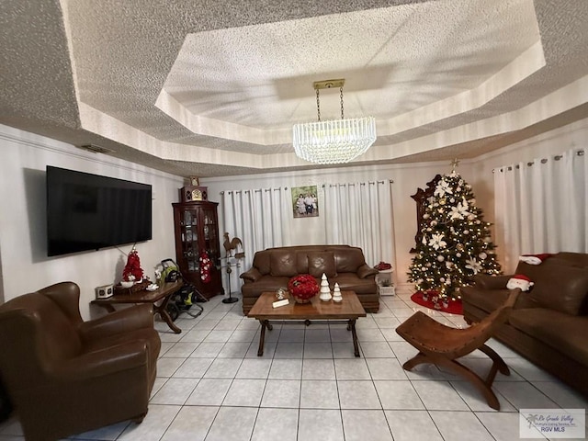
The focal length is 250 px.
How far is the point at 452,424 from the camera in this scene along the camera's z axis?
1696mm

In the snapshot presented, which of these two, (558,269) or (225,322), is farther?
(225,322)

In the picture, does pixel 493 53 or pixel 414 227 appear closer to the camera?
pixel 493 53

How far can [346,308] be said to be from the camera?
8.54 feet

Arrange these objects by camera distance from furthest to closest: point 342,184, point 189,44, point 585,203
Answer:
point 342,184 > point 585,203 > point 189,44

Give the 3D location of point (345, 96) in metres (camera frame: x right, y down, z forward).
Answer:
(0.56, -1.34, 2.73)

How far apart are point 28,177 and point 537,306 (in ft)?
16.2

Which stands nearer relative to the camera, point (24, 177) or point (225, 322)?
point (24, 177)

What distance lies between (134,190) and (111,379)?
2350 millimetres

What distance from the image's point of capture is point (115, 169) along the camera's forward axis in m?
3.25

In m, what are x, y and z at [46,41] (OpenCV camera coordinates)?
(-1.18, -0.85, 1.20)

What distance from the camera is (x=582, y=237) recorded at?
2699 mm

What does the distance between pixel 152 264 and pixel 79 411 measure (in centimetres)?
242

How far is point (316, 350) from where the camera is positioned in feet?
8.89

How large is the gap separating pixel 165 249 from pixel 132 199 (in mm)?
1209

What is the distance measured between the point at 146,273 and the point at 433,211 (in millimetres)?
4375

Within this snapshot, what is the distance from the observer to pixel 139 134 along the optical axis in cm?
284

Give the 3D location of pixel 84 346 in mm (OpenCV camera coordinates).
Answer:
(-1750, 1053, 2100)

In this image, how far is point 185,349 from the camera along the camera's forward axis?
283 centimetres

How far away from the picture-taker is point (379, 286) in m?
4.36

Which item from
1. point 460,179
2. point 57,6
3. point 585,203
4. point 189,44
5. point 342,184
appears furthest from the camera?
point 342,184

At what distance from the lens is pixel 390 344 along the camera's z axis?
275cm

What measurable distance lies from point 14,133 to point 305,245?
3892 mm
